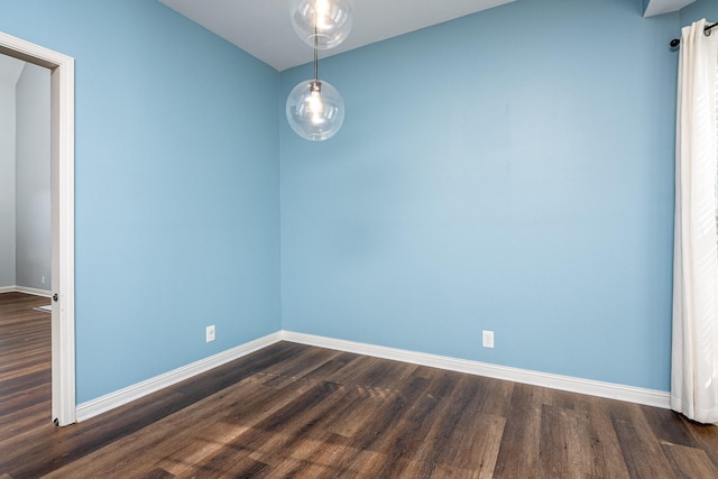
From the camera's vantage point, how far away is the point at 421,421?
2.31 m

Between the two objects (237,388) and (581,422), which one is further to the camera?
(237,388)

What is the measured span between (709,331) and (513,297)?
113 cm

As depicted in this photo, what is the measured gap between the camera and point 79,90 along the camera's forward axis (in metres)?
2.29

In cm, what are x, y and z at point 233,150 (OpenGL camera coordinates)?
(-117, 83, -339)

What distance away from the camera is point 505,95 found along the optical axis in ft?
9.39

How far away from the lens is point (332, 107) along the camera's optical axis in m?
1.97

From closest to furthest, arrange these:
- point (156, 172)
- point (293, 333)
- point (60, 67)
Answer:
point (60, 67)
point (156, 172)
point (293, 333)

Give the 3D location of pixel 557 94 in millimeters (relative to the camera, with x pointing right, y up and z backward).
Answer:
(1476, 1079, -2695)

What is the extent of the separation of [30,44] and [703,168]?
158 inches

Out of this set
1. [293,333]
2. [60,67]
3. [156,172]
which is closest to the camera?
[60,67]

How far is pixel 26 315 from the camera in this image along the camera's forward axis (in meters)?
4.91

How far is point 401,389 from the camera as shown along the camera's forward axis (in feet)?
9.07

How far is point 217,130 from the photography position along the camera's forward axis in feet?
10.6

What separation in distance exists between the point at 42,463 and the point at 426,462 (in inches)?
78.5

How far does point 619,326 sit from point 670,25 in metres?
2.04

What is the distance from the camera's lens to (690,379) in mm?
2223

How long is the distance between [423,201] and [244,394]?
2.13 m

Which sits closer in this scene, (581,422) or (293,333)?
(581,422)

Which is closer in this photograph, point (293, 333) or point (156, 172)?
point (156, 172)

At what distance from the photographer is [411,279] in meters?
3.29

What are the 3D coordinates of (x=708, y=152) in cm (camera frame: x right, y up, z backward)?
(209, 52, -217)

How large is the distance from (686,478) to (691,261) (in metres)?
1.20
